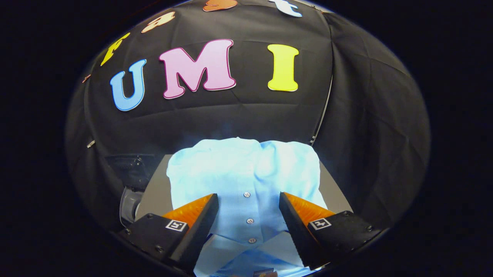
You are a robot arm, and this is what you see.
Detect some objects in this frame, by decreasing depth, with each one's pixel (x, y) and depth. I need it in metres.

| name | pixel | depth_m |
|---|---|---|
| yellow letter I | [282, 79] | 0.518 |
| pink letter M | [213, 57] | 0.412 |
| light blue shirt | [249, 230] | 0.122 |

